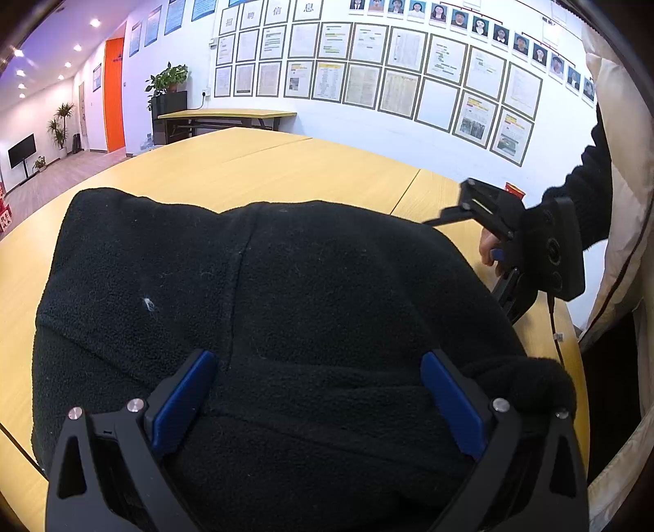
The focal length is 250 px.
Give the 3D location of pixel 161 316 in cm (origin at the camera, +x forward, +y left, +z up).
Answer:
(14.0, 10.3, -2.5)

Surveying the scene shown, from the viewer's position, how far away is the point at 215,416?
10.0 centimetres

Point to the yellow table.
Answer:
(286, 164)

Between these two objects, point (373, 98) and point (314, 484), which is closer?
point (314, 484)

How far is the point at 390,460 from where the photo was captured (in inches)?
3.52

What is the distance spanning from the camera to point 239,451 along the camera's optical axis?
8.9 centimetres

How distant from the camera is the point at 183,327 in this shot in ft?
0.46

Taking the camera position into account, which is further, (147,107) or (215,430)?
(147,107)

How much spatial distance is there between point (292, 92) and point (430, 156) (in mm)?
1159

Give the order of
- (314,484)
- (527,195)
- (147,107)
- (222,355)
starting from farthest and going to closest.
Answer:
(147,107) > (527,195) > (222,355) > (314,484)

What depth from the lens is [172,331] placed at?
13.7cm

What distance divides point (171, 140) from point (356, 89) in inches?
75.61

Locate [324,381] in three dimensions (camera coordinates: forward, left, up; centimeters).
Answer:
(12.3, -0.3, -5.3)

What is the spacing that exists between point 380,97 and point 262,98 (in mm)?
1006

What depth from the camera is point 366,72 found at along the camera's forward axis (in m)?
1.28

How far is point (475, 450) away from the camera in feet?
0.20

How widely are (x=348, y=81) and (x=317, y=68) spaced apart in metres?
0.27

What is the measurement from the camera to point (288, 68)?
145.8 centimetres

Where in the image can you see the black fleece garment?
(266,295)
